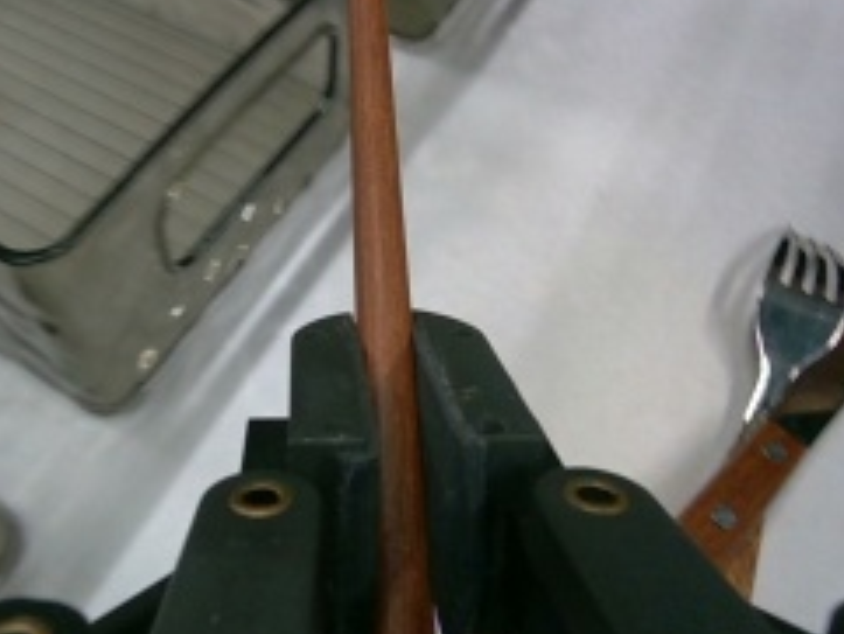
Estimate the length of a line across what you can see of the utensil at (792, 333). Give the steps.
Actual size: about 2.1 cm
Endpoints: (759, 326), (834, 342)
Size in pixels = sqrt((834 - 759)^2 + (342 - 326)^2) = 77 px
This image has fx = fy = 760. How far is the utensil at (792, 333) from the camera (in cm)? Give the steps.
Distance = focal length * actual size / size in pixels = 760 * 2.1 / 77 = 20.7 cm
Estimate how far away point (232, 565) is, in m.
0.061
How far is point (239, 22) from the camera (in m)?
0.286
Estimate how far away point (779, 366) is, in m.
0.216
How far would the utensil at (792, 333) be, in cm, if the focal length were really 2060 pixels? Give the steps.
Distance = focal length * actual size / size in pixels = 2060 * 2.1 / 77 = 56.2 cm
